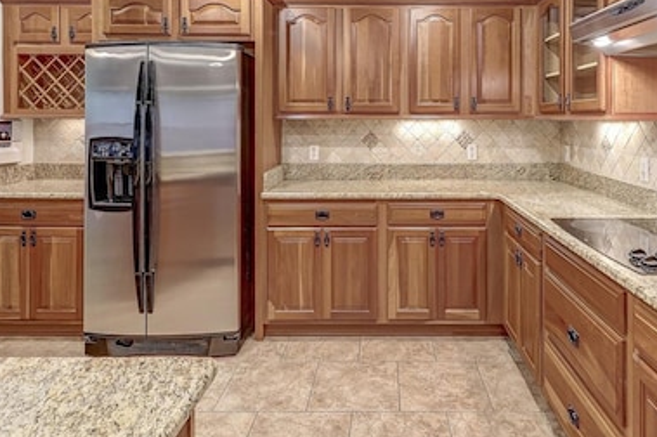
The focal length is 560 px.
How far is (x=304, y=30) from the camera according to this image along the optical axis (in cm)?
371

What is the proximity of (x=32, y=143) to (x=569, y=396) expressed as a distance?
3838 millimetres

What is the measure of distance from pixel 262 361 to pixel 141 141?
144 centimetres

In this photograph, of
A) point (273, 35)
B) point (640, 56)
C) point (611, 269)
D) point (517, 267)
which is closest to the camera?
point (611, 269)

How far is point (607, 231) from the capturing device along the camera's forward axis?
2309 mm

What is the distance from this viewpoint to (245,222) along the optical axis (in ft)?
11.3

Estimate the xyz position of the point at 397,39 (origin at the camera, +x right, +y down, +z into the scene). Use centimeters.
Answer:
(47, -122, 370)

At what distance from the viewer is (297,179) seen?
409cm

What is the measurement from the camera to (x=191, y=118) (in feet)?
10.5

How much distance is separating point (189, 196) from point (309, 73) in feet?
3.92

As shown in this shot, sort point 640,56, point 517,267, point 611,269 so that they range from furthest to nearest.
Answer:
point 517,267 → point 640,56 → point 611,269

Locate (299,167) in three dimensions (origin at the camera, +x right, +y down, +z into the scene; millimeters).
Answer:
(-214, -382, 4088)

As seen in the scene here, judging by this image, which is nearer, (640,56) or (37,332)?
(640,56)

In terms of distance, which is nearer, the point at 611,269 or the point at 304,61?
the point at 611,269

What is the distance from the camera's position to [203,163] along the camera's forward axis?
322 cm

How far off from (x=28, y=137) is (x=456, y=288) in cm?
319

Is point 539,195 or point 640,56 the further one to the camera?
point 539,195

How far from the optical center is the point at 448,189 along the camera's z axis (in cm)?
360

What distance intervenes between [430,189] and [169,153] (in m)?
1.63

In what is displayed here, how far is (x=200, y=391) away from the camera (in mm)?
1013

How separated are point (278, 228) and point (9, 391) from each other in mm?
2564

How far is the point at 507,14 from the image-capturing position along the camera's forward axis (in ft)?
12.0

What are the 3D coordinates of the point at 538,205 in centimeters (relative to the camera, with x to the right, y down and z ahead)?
(112, -7, 295)
